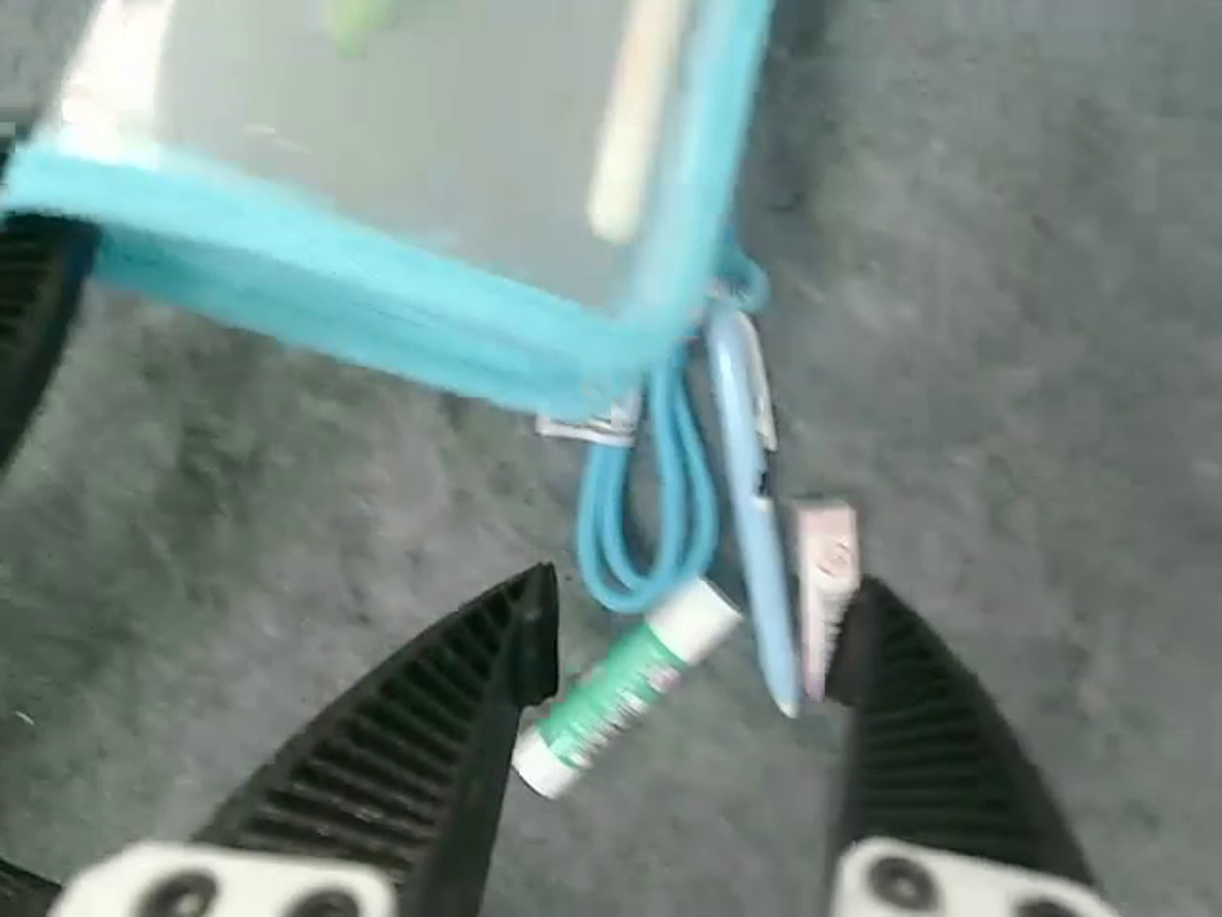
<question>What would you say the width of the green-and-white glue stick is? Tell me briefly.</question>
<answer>Close to 0.7 inches.</answer>
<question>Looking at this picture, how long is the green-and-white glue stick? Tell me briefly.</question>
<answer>Roughly 3.2 inches at its longest.</answer>
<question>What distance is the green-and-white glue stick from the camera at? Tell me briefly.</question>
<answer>It's roughly 10.0 inches from the lens.</answer>
